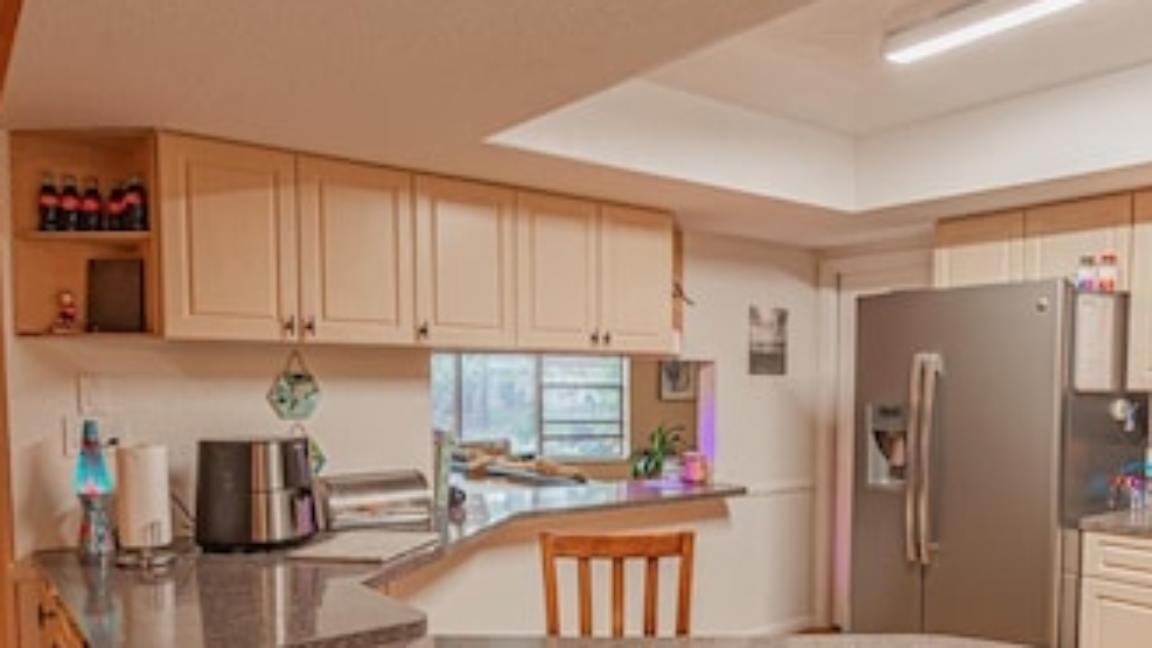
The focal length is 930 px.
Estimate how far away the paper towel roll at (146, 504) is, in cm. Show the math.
Opposite edges: (141, 443), (144, 553)
Real size ≈ 29.5 cm
Size in the image = √((144 − 141)² + (553 − 443)²) = 110 px
Depth = focal length × real size / size in the image = 930 × 29.5 / 110 = 249.4 cm
